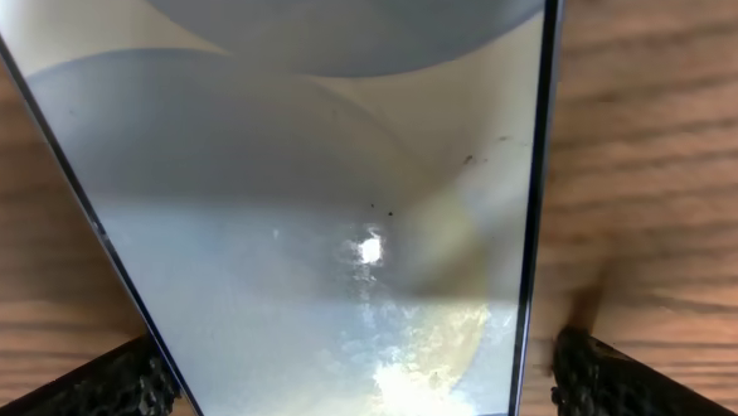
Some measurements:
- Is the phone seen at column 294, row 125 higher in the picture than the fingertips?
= Yep.
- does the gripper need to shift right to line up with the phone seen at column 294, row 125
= Nope.
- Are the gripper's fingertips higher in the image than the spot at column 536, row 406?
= Yep.
